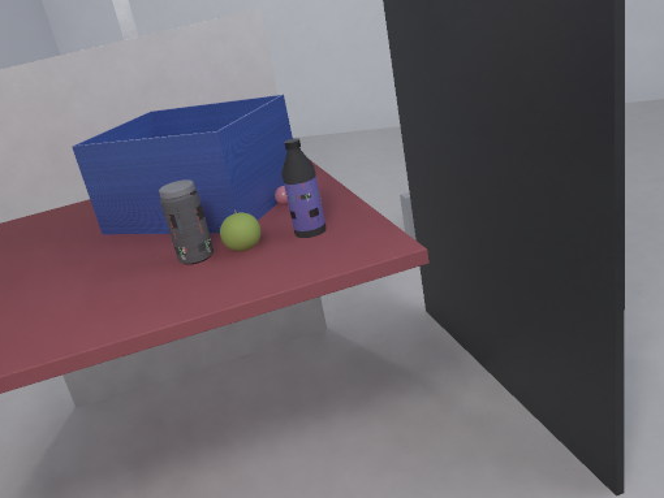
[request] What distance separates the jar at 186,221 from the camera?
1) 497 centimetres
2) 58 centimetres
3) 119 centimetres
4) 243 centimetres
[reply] 3
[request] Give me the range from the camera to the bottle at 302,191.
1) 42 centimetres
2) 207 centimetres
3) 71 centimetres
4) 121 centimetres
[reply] 4
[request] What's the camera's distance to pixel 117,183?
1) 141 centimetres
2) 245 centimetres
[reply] 1
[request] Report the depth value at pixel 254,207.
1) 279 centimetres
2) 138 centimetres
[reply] 2
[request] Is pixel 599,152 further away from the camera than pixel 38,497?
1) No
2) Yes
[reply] 1
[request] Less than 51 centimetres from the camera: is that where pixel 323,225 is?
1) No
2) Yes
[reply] 1
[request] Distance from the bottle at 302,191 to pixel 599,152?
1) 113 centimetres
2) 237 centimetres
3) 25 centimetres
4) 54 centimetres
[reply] 4
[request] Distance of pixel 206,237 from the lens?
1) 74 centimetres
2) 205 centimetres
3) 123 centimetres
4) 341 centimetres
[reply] 3
